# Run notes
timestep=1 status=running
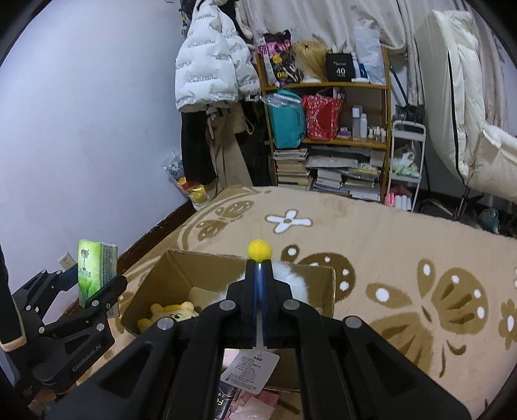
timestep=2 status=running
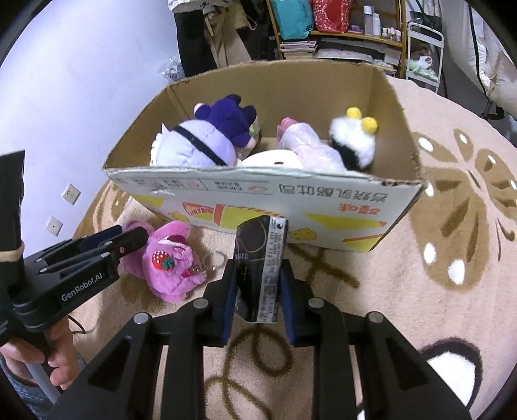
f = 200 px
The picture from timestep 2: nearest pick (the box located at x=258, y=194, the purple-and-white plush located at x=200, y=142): The box
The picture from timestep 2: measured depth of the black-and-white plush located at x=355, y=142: 0.165 m
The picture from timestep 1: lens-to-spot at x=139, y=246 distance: 1.111 m
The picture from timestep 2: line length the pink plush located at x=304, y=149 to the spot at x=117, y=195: 0.330 m
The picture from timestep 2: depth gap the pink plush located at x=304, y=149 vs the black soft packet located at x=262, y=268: 0.055 m
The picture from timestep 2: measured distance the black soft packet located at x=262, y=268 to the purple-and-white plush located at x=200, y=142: 0.104 m
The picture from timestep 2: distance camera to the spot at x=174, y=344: 0.052 m
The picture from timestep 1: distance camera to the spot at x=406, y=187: 1.028 m
